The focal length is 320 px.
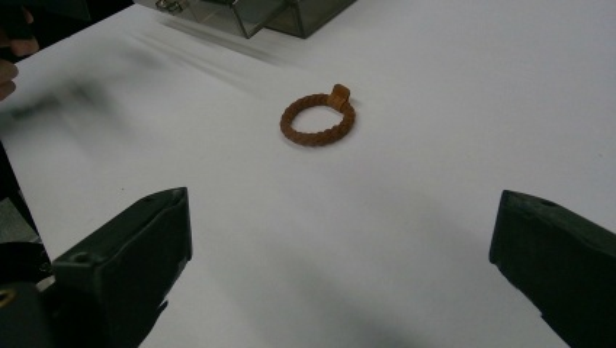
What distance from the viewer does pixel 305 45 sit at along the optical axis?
12.11 inches

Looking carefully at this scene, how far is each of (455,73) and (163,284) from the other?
0.238m

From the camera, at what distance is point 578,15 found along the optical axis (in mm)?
240

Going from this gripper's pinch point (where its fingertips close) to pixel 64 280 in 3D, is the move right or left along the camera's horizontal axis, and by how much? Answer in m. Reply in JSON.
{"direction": "left", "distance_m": 0.046}

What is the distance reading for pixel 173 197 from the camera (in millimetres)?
72

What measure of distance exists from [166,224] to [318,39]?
28.4cm

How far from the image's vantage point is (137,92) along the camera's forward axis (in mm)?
325

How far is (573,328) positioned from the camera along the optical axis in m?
0.067

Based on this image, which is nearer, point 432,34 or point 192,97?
point 432,34

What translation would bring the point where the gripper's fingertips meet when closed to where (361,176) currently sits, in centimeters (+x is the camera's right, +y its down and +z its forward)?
(2.4, -0.5, 8.2)

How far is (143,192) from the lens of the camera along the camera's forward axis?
23.1 cm

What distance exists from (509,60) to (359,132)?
0.405 ft

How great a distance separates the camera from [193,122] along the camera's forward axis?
270 mm

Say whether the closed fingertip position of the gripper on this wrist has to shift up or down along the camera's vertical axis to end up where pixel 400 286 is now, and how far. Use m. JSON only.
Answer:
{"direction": "down", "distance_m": 0.047}

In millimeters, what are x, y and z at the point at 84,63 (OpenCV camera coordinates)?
(-284, -142, 400)

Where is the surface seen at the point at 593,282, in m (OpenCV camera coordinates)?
(0.056, 0.021, 0.061)

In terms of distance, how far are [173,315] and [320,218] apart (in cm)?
9.4

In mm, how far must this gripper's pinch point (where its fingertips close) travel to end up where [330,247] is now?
67

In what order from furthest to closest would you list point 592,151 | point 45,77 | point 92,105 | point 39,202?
point 45,77 → point 92,105 → point 39,202 → point 592,151

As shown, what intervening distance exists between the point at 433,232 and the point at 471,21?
207 millimetres

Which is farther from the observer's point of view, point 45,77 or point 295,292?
point 45,77

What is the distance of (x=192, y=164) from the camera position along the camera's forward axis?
0.779 ft

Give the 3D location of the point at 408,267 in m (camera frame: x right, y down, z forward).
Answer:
(0.050, 0.046, 0.154)

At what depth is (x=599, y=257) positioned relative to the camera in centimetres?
5.9

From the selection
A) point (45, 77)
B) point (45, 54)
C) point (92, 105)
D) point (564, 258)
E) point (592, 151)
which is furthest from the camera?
point (45, 54)

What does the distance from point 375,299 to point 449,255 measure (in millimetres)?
42

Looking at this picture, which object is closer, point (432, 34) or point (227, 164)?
point (227, 164)
